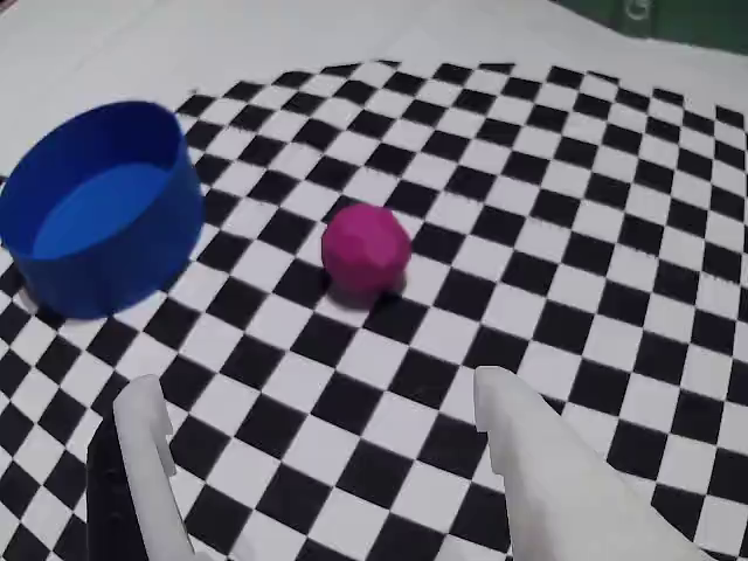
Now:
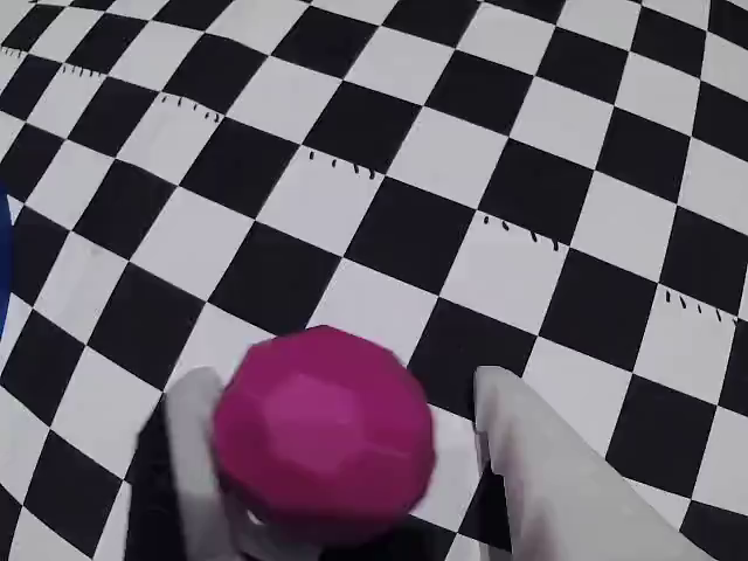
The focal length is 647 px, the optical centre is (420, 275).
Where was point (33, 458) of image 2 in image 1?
[214, 289]
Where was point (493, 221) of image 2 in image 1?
[450, 194]
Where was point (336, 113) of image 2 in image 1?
[378, 155]
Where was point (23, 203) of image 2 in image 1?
[211, 187]
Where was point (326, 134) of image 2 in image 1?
[374, 163]
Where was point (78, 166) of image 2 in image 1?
[245, 171]
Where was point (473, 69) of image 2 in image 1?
[443, 137]
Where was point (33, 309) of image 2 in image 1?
[220, 228]
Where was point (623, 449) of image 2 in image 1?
[509, 277]
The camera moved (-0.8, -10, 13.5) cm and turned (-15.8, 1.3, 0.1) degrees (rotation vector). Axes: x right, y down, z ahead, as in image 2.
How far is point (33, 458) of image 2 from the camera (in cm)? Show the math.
Same point in image 1: (214, 289)
Lens distortion: too large to triangulate
Depth by eye ≈ 10.5 cm
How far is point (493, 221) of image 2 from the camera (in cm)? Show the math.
Same point in image 1: (450, 194)
Lens distortion: small
Corrected for the turn = (450, 194) rotated by (15.8, -1.3, -0.1) degrees = (437, 1)
Disparity in y = 1 - 221 = -220 px
Pixels from centre = 1 - 275 = -274 px
Depth = (focal length * move down - pixels from centre * move ahead) / disparity = (647 * (-10) - (-274) * 13.5) / (-220) = (-6470 - (-3699)) / (-220) = -2771 / (-220) = 12.6 cm
